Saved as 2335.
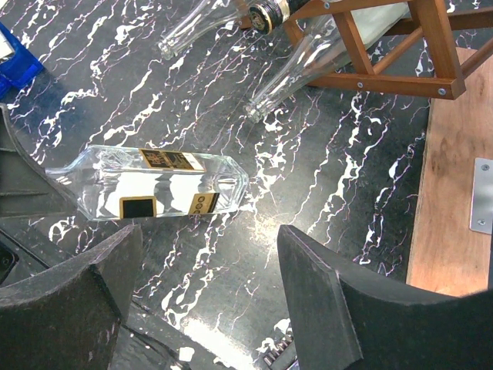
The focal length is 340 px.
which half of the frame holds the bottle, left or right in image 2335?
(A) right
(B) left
(B)
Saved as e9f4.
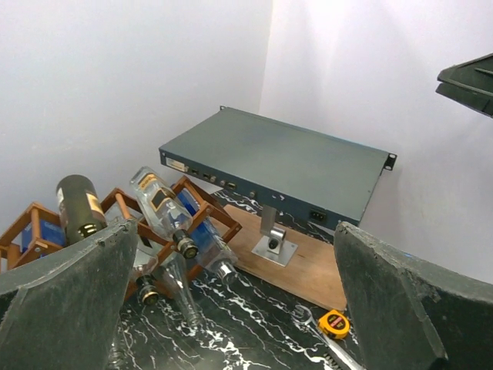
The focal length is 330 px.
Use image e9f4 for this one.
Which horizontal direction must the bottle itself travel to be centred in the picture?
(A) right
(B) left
(A)
